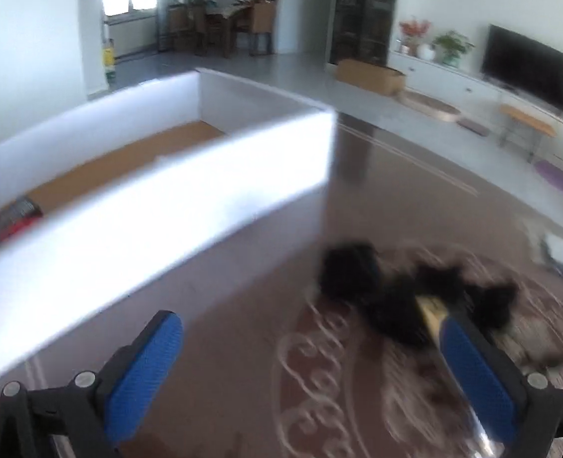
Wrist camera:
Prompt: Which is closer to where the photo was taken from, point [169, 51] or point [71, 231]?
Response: point [71, 231]

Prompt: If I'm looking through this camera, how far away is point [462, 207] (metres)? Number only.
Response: 0.36

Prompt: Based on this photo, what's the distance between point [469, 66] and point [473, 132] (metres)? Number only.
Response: 0.75

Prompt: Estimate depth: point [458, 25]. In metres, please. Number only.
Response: 2.03

